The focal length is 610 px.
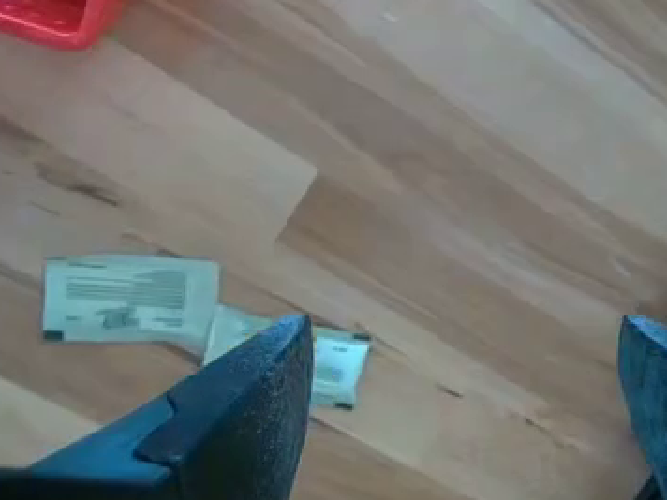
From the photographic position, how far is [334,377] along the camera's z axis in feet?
0.84

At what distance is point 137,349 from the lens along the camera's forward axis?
0.25 meters

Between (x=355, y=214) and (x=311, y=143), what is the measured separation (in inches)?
1.28

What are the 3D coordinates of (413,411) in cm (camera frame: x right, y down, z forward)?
(3.5, 6.9, 26.1)

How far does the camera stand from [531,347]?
0.26 m

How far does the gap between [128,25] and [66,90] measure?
0.107ft

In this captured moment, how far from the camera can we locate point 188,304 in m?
0.25

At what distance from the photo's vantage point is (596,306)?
25.4 centimetres

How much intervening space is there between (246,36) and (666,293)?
20.6 cm

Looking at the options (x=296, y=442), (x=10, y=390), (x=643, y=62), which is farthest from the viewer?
(x=10, y=390)

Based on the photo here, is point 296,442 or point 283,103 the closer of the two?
point 296,442

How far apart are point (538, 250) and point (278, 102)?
122 mm

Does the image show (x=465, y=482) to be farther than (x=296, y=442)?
Yes

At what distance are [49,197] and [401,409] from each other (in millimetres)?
161

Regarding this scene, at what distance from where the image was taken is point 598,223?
247mm

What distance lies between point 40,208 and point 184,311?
0.06 m

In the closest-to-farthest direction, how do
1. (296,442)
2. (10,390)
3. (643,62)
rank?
(296,442)
(643,62)
(10,390)

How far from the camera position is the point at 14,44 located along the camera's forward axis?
0.23 metres

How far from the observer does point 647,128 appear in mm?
239

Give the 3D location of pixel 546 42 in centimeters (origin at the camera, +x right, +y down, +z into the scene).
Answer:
(8.5, -8.3, 23.2)

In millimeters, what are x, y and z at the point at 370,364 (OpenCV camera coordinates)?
(16, 48, 256)

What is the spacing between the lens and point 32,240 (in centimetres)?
24.3

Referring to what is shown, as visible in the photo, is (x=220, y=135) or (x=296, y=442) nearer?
(x=296, y=442)
